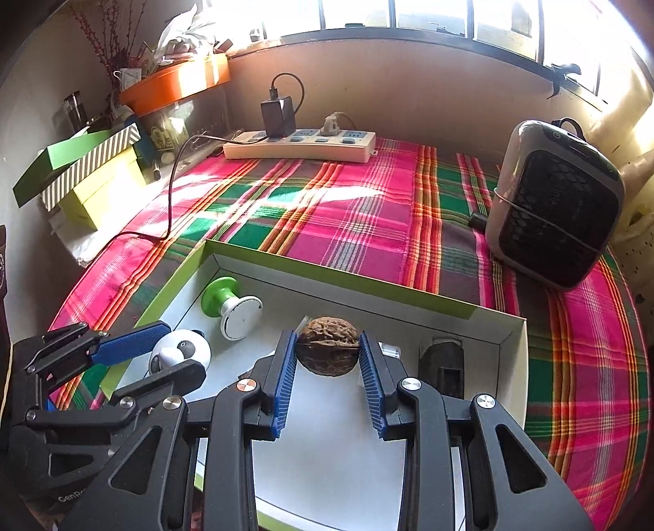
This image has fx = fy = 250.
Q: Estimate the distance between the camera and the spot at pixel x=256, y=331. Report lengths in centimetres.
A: around 16.8cm
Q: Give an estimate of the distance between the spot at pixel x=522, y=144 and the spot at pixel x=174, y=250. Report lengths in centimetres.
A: around 33.4cm
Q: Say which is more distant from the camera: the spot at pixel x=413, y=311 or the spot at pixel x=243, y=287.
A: the spot at pixel x=243, y=287
